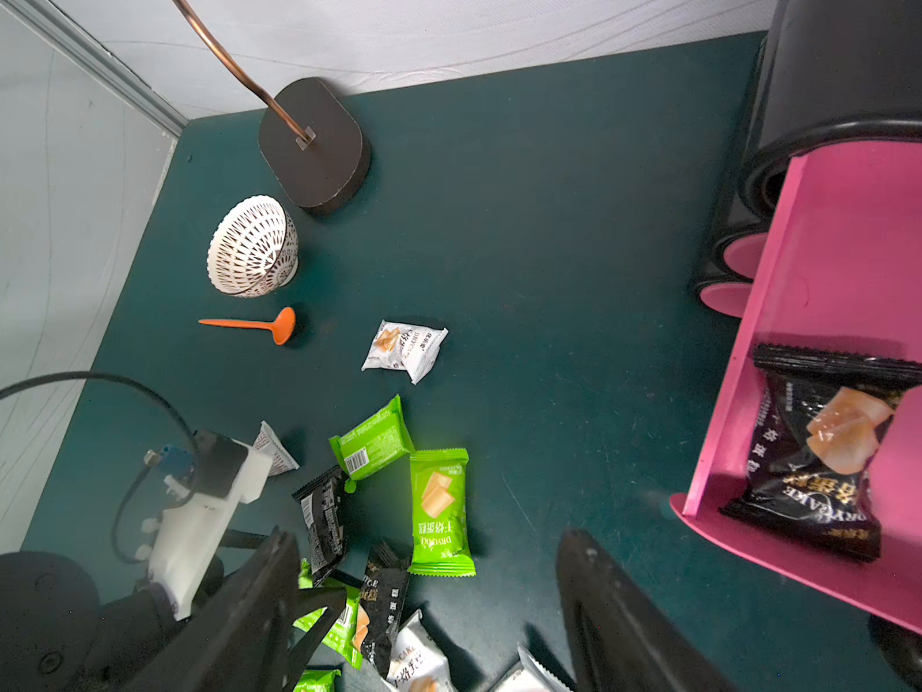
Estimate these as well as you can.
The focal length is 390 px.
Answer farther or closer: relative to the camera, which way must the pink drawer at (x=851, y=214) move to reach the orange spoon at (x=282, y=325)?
Farther.
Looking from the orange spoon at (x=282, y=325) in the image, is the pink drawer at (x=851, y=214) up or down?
Up.
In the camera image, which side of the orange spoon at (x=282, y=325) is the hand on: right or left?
Right.
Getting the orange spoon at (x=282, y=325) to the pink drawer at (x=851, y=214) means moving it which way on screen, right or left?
Right.
